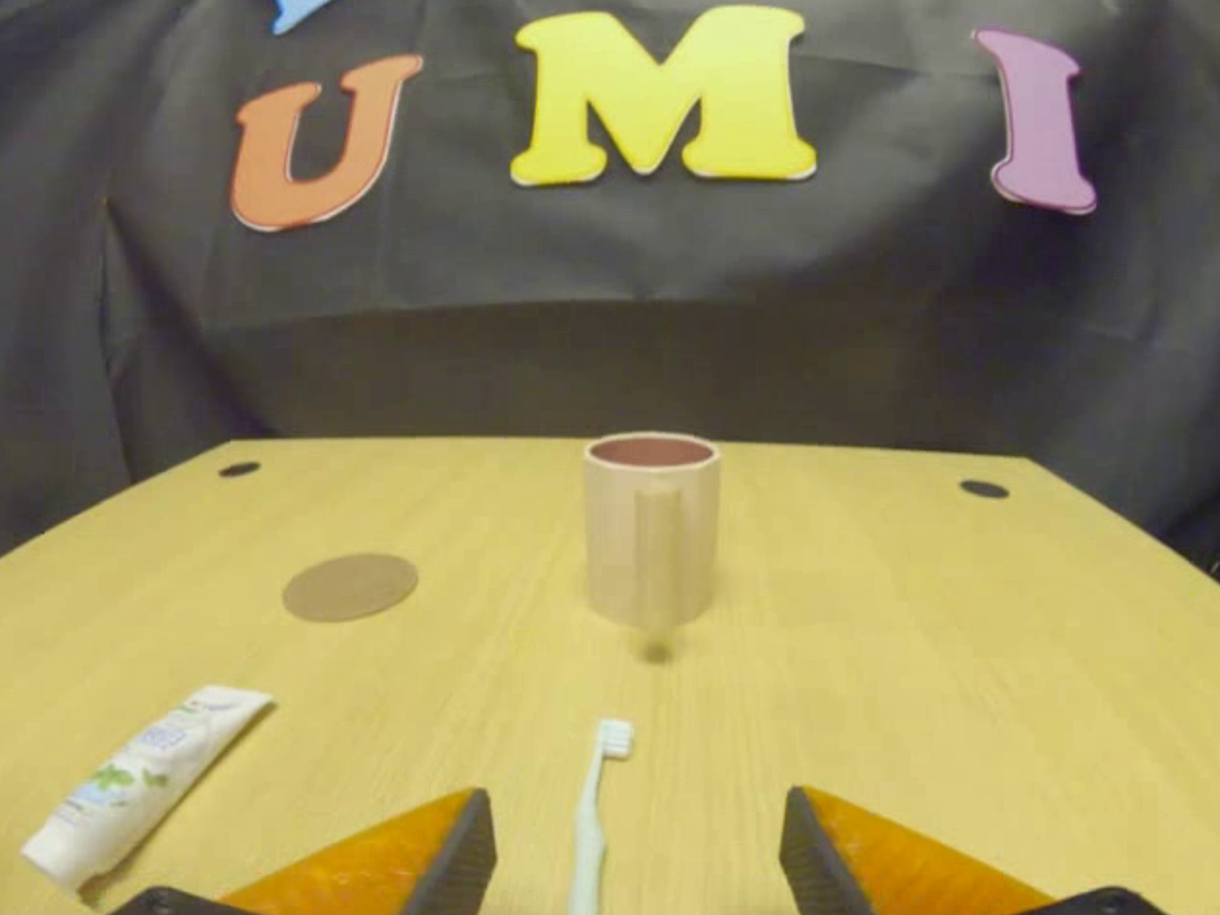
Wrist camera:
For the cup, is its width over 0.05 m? Yes
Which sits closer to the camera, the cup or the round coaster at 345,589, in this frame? The cup
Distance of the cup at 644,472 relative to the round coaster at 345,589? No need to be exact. Around 0.22 m
